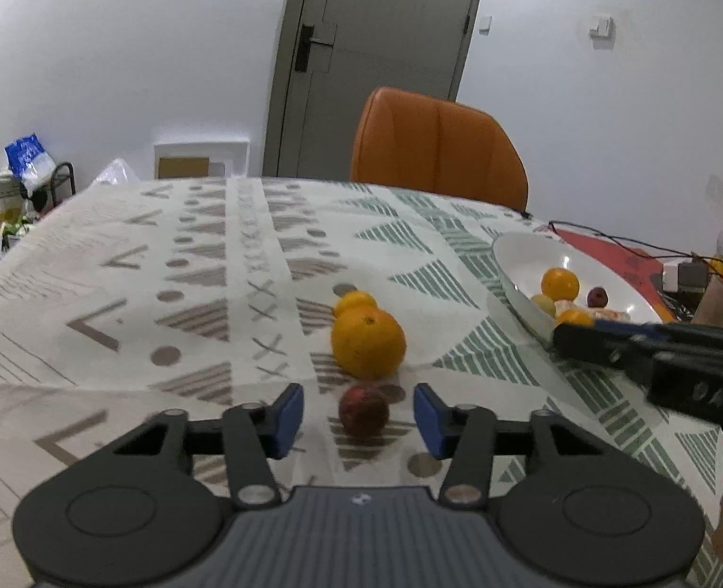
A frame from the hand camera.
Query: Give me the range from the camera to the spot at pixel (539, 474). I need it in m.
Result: 0.06m
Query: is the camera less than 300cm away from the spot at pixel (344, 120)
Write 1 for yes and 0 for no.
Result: 1
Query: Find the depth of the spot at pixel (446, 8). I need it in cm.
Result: 126cm
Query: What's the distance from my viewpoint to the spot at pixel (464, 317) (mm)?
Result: 265mm
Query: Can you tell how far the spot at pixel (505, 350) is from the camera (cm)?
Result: 24cm
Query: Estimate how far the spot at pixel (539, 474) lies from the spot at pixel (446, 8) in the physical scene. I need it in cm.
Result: 191cm
